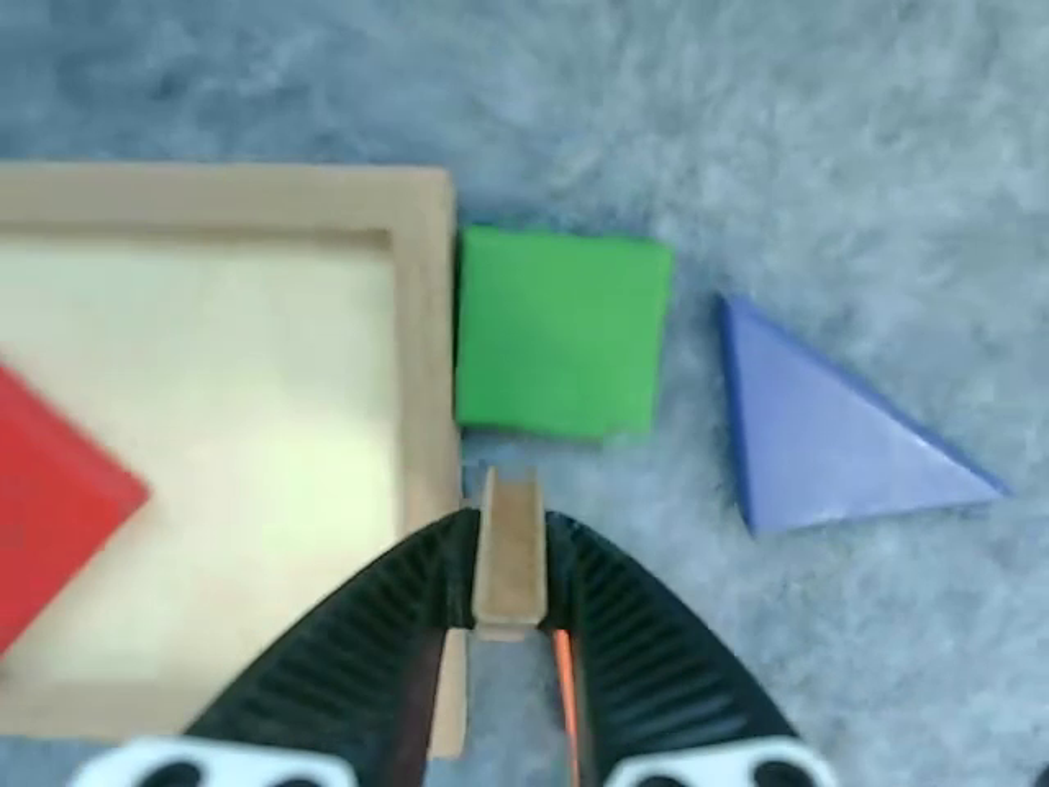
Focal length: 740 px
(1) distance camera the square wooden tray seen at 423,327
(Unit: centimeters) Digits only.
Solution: 12.9
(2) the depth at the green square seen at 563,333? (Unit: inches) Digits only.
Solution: 5.1
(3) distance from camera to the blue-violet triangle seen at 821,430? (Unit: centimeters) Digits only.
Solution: 13.9
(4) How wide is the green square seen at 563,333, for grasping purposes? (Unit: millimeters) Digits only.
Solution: 36
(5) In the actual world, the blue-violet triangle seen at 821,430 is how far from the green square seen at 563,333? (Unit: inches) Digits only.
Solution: 2.1
